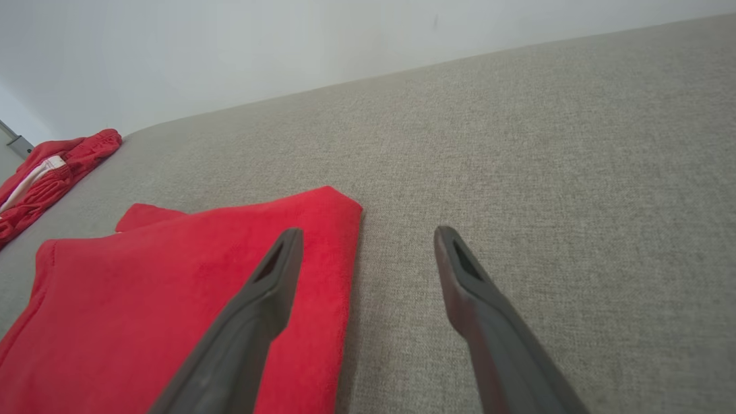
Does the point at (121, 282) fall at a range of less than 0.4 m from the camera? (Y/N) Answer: Y
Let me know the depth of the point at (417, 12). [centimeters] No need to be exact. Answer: 44 cm
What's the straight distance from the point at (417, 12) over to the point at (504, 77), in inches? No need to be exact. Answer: 10 in
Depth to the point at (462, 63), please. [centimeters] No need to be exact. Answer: 31 cm
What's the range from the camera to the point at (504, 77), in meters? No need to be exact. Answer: 0.26 m
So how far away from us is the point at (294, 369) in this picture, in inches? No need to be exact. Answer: 5 in
